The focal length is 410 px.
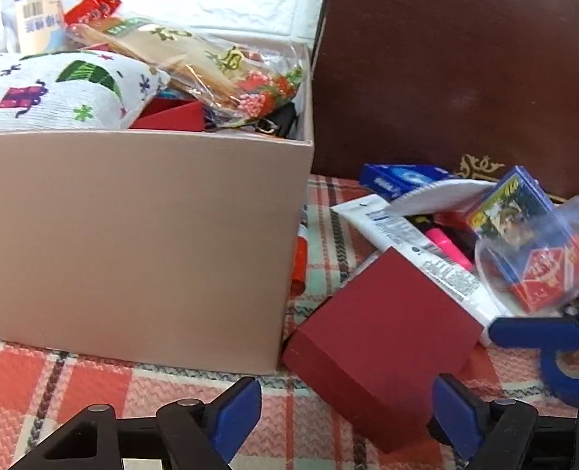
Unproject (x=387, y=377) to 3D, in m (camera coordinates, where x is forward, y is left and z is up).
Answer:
(0.164, -0.041, -0.061)

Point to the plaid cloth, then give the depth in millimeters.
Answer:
(31,406), 158 millimeters

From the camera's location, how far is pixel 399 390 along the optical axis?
16.1 cm

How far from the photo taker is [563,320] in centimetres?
17.7

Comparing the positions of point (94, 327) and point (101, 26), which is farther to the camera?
point (101, 26)

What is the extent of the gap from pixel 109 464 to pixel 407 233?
23.5 cm

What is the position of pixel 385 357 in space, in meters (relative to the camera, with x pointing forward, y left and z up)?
(0.170, -0.042, -0.053)

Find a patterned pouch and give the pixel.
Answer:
[47,94]

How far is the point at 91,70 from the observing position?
16.0 cm

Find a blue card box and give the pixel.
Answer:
(511, 204)

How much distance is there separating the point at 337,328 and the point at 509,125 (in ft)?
0.989

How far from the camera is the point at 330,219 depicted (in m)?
0.314

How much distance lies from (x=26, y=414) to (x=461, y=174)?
407 mm

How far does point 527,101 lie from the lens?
1.096ft

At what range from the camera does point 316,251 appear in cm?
27.9

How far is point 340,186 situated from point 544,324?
0.720 feet

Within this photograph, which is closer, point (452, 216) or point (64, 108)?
point (64, 108)

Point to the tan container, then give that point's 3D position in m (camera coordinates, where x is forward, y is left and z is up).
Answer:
[102,242], at (0.146, 0.072, -0.001)

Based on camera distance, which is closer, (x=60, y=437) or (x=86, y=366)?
(x=60, y=437)

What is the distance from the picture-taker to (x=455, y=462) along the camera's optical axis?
162 mm

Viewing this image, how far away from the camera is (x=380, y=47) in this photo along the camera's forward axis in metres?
0.327
